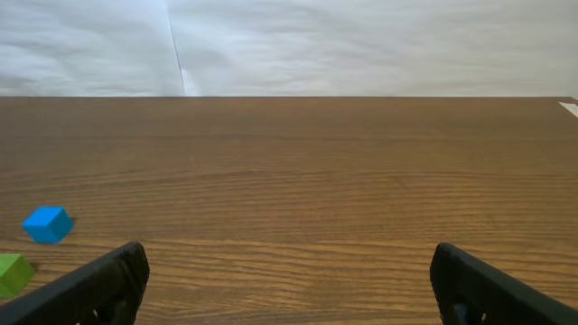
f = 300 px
Need to know if the spot at pixel column 447, row 88 is further from the camera than the spot at pixel column 554, row 291. True or false? -> True
please estimate depth for the spot at pixel column 125, row 93
Answer in a sentence. -> I'd estimate 0.625 meters.
The spot at pixel column 82, row 233 — depth? Tell me briefly. -> Estimated at 0.317 meters.
From the spot at pixel column 554, row 291, how far is the spot at pixel column 548, row 115? Tell me briefly. -> Estimated: 0.418 meters.
The spot at pixel column 420, row 224 or the spot at pixel column 548, row 115: which one is farther away from the camera? Answer in a sentence. -> The spot at pixel column 548, row 115 is further away.
what is distance of the spot at pixel column 368, row 227 to the camera
Tell me briefly. -> Somewhere near 0.321 meters.
